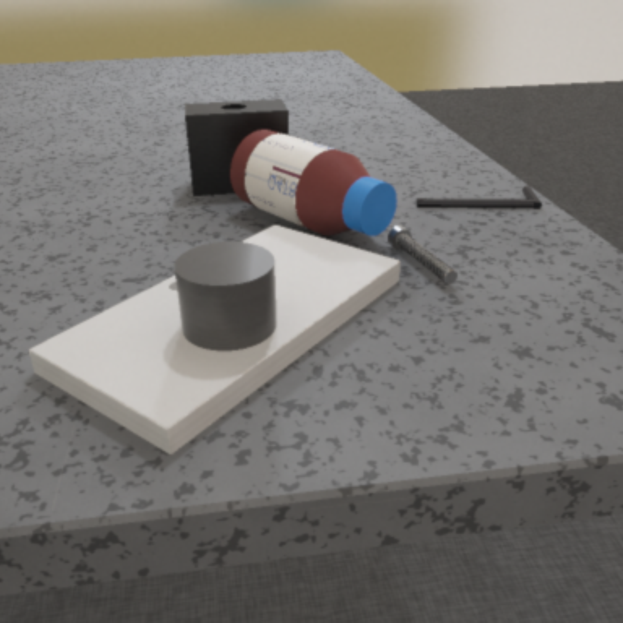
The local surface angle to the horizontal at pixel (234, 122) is 89 degrees.
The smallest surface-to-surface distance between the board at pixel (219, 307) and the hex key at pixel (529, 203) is 9.6 cm.
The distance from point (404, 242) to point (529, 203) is 11.3 cm.
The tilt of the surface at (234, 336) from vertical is 0 degrees.
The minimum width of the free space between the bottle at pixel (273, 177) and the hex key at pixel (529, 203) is 4.7 cm.
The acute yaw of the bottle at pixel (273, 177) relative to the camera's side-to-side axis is 47 degrees.
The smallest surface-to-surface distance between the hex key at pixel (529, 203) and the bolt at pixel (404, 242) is 5.8 cm.
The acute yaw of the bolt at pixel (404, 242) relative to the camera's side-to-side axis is 68 degrees.
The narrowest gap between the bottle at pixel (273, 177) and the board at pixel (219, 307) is 1.0 cm.
